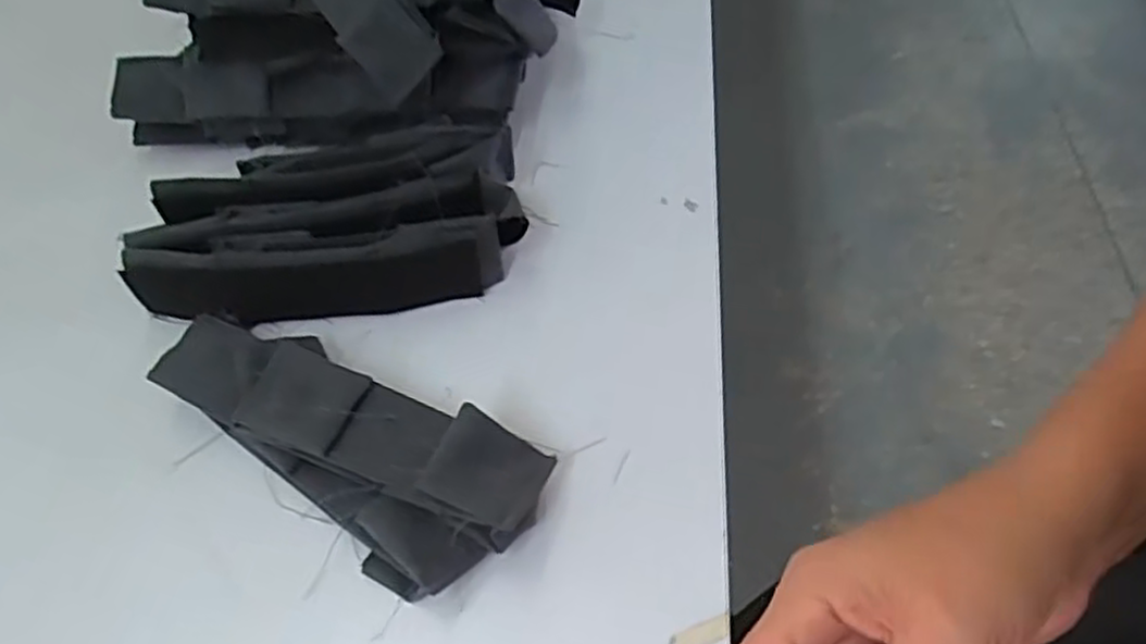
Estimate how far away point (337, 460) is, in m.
0.37
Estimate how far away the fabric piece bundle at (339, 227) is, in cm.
45.5
